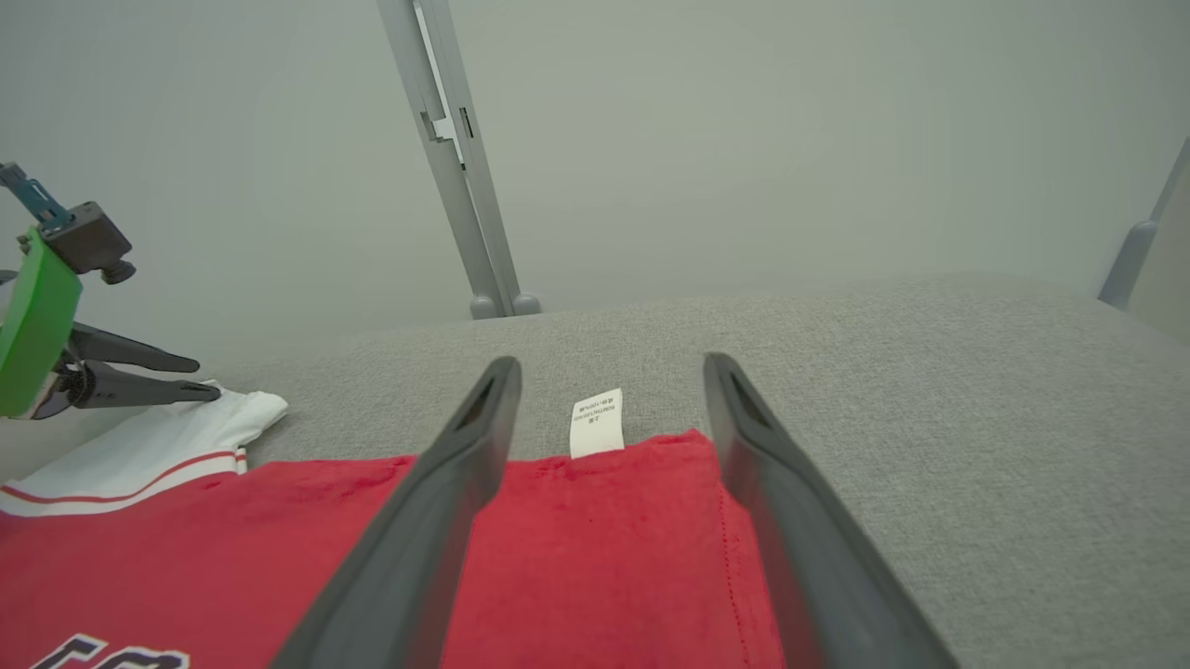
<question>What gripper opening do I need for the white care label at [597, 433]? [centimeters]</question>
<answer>2.5 cm</answer>
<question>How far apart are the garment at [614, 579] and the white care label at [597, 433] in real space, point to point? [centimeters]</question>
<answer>6.4 cm</answer>
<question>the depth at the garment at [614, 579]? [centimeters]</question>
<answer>17.3 cm</answer>
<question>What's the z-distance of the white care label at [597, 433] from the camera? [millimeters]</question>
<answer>216 mm</answer>
